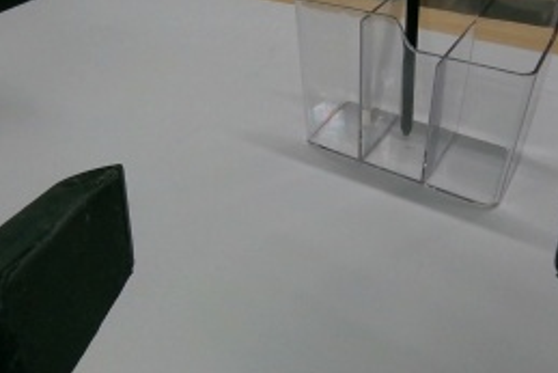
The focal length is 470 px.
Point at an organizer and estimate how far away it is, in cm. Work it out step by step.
Location: (490, 24)
Edge pixels: (298, 29), (534, 104)
Size in pixels = √((534 - 298)² + (104 - 29)²) = 248 px
Real size ≈ 12.7 cm
Distance from the camera = focal length · real size / size in pixels = 470 · 12.7 / 248 = 24.1 cm
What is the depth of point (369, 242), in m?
0.246
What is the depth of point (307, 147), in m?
0.312
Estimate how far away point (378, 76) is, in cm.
24.8
